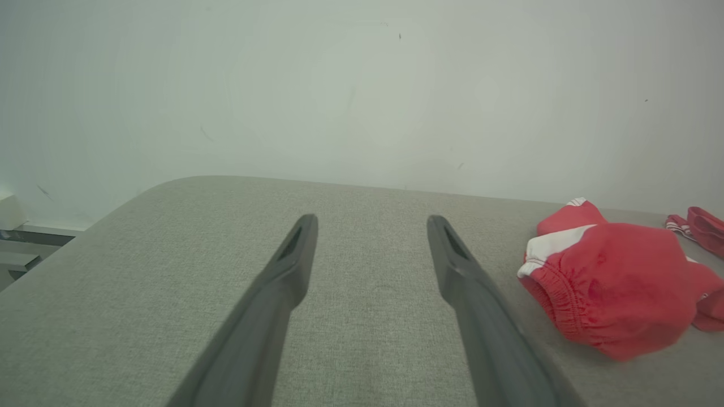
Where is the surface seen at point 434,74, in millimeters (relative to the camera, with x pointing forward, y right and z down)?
(544, 144, -243)

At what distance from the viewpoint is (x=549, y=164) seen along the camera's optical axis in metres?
0.625

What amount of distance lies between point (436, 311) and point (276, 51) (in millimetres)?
529

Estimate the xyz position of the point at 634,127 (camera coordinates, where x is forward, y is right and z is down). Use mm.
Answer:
(586, 612, -155)

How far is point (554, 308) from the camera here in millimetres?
208

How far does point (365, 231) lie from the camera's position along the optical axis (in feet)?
1.075

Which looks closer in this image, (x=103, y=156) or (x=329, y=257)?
(x=329, y=257)

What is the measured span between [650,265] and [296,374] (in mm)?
269

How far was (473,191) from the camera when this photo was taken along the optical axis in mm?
653

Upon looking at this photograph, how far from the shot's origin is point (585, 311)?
193mm

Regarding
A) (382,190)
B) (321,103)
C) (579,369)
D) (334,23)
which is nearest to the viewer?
(579,369)

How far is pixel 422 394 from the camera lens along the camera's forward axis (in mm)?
181

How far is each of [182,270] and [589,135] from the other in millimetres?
786

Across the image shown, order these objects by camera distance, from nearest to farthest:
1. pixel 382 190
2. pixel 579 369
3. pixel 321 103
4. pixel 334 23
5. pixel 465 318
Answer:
pixel 465 318, pixel 579 369, pixel 382 190, pixel 334 23, pixel 321 103

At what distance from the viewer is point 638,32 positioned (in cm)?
50.7

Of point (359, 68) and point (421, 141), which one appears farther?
point (421, 141)

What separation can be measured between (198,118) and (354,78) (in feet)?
1.124

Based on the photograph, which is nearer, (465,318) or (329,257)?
(465,318)

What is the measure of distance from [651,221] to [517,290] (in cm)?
40.4

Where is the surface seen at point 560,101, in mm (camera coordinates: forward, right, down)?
(565, 419, -201)

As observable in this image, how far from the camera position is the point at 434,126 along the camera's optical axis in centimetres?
58.7

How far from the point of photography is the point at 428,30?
1.675 ft

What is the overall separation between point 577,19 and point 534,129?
215 mm
